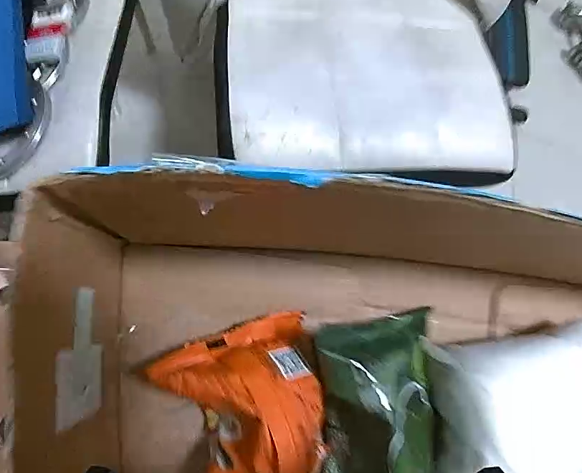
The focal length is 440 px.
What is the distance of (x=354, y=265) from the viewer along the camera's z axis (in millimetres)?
218

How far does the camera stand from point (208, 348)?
17.5 cm

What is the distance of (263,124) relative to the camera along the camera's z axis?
544 mm

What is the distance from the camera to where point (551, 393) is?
0.169 m

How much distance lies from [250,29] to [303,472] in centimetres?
56.4

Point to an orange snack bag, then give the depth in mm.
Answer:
(251, 416), 153 mm

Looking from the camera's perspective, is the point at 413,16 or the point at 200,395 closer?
the point at 200,395

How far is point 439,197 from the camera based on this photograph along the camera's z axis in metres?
0.119

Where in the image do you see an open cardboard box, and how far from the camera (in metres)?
(68, 316), 0.141 metres

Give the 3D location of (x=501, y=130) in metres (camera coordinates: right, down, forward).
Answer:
(0.300, -0.170, 0.583)

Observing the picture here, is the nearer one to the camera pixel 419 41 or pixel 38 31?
pixel 38 31

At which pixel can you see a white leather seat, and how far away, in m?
[362, 72], 0.575 m

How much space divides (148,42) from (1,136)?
532 millimetres

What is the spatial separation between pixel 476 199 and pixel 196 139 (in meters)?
0.845

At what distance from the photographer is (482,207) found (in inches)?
4.84

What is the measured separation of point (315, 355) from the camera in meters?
0.186

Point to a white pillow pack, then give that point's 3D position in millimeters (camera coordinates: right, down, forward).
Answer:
(520, 423), at (103, 78, 164)

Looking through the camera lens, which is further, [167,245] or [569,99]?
[569,99]

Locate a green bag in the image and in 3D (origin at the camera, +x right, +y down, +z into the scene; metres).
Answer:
[380, 423], at (0.037, 0.076, 0.167)

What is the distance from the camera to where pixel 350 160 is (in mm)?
553

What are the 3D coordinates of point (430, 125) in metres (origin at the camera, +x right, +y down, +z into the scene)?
(0.186, -0.158, 0.572)

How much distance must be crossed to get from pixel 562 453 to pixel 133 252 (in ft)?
0.759
